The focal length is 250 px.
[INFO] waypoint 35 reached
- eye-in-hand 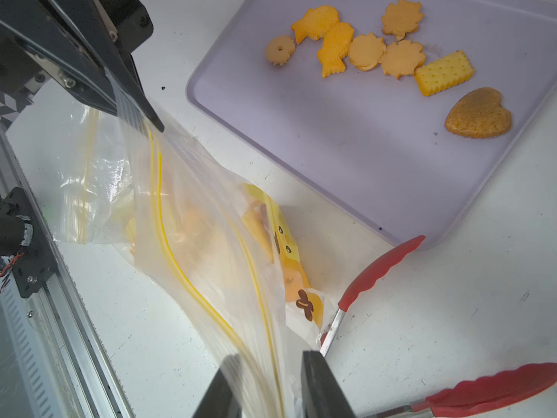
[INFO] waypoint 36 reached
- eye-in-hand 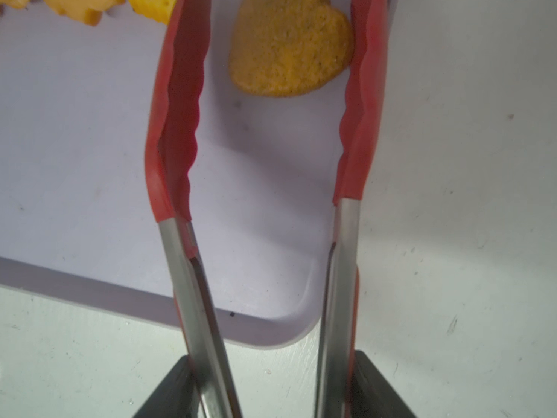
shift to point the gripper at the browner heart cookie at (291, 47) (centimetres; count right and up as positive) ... (+1, +10)
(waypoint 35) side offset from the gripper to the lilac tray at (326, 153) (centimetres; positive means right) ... +8
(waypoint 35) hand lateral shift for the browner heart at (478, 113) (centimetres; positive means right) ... +21
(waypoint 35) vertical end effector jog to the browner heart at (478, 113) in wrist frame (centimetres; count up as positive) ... +7
